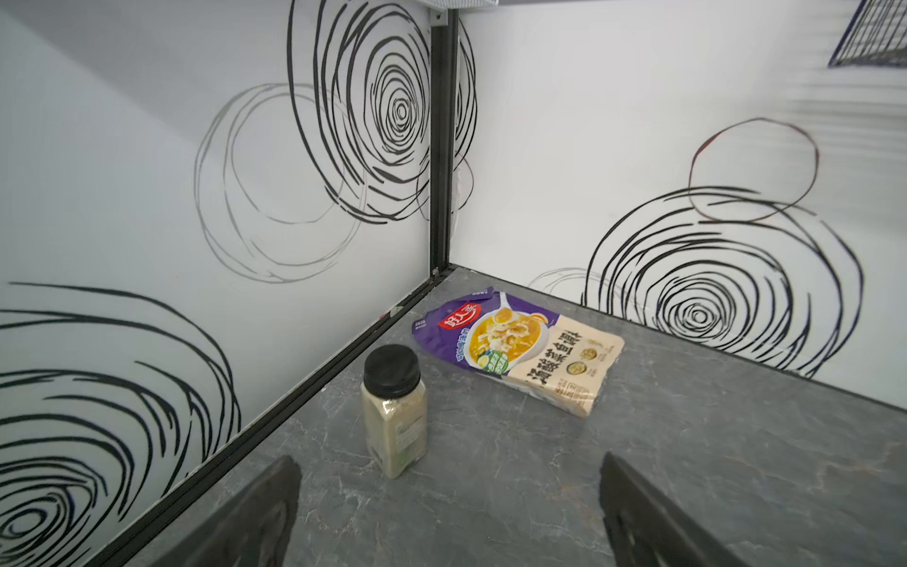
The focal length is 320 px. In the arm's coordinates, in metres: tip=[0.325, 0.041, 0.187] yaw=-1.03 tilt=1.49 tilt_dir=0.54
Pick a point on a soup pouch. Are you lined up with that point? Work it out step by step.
Soup pouch: at (519, 350)
Spot straight below the gripper: below the image
Error right in the image ≈ 0.093 m
Error up in the image ≈ 0.236 m
Image right, in the arm's axes = (cos(yaw), sin(yaw)) = (cos(-1.03), sin(-1.03)) = (0.515, -0.857)
Image up, in the arm's axes = (-sin(yaw), cos(yaw)) = (0.857, 0.515)
Move = error right * image right + error up * image up = 0.093 * (0.515, -0.857) + 0.236 * (0.857, 0.515) = (0.250, 0.042) m
Target = tip + move = (0.325, 0.041) + (0.250, 0.042) = (0.575, 0.083) m
Length of the move = sqrt(0.250^2 + 0.042^2) = 0.254 m
Lined up (within 0.02 m)? 0.254 >= 0.02, so no
